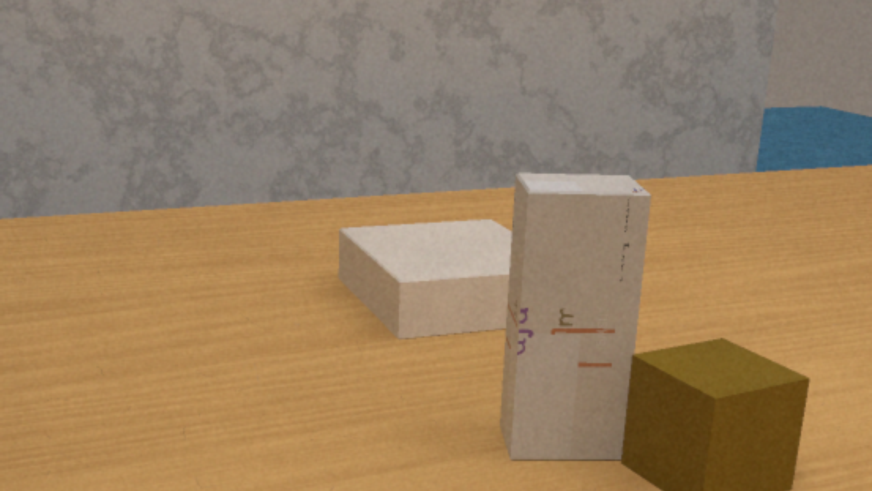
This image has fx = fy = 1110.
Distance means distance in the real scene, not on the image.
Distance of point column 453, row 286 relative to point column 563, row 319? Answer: ~13.4 centimetres
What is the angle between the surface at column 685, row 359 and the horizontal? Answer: ~0°
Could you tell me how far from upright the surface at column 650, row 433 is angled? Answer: ~0°
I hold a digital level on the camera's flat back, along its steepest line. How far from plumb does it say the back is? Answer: ~16°
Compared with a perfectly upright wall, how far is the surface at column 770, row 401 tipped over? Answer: ~0°
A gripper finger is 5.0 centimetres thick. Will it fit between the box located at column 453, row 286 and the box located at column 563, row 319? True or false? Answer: true
